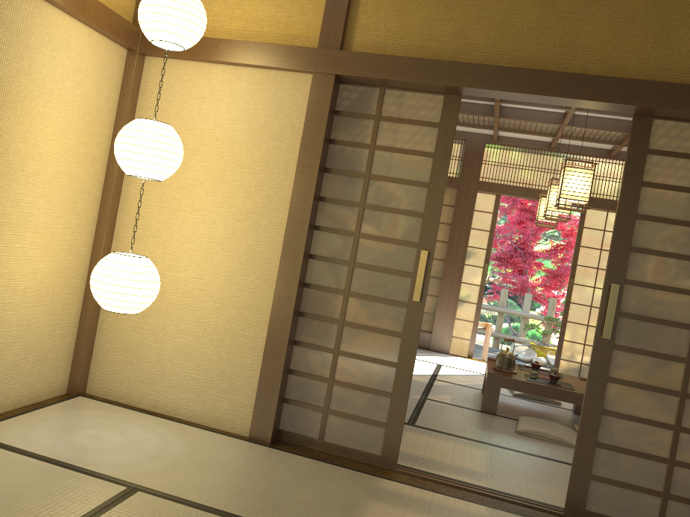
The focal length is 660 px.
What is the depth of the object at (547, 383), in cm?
572.6
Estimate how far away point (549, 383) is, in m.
5.833
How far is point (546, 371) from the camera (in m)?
6.389
